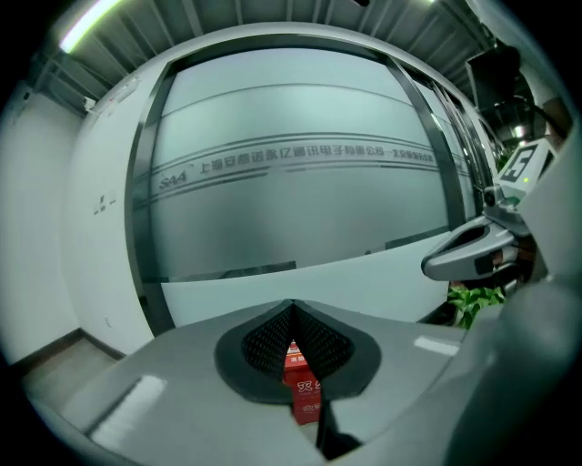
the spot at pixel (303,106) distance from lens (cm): 60.3
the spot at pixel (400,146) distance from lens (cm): 64.3
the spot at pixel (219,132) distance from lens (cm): 58.1
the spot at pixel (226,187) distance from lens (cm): 58.8
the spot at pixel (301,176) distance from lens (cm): 60.8
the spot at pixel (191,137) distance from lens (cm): 57.1
